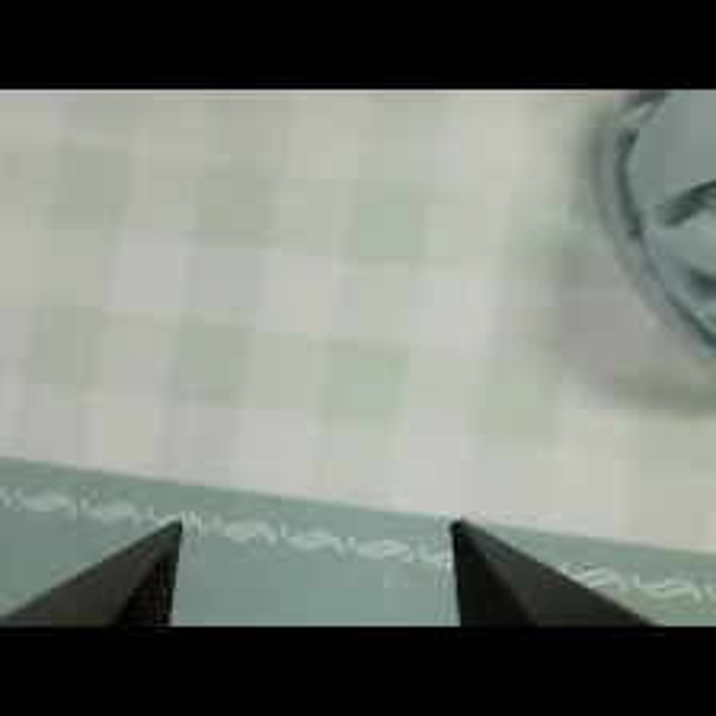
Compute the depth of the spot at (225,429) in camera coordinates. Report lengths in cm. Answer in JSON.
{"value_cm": 38.1}
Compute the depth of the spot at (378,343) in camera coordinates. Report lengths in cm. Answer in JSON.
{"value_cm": 37.6}
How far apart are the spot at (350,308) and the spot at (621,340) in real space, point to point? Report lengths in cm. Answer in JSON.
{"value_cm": 13.7}
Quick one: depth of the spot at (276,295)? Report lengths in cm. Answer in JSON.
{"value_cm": 38.0}
